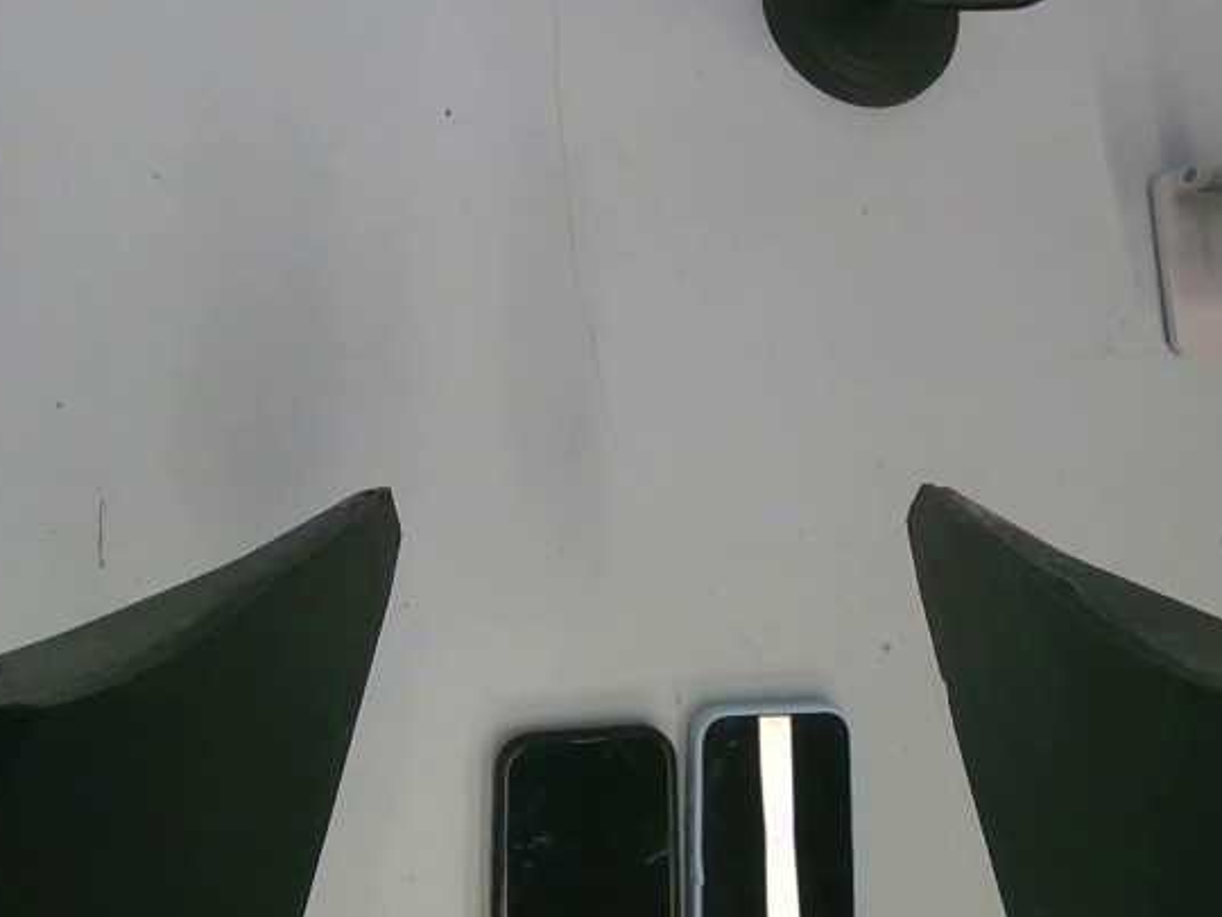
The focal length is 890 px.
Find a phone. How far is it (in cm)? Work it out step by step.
Position in the image: (587, 809)
Edges: (496, 823), (675, 823)
Apparent size = 675 - 496 = 179 px
Physical size: about 7.4 cm
Depth = focal length * physical size / apparent size = 890 * 7.4 / 179 = 36.8 cm
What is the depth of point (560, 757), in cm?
35.8
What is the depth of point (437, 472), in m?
0.373
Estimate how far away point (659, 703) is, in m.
0.383
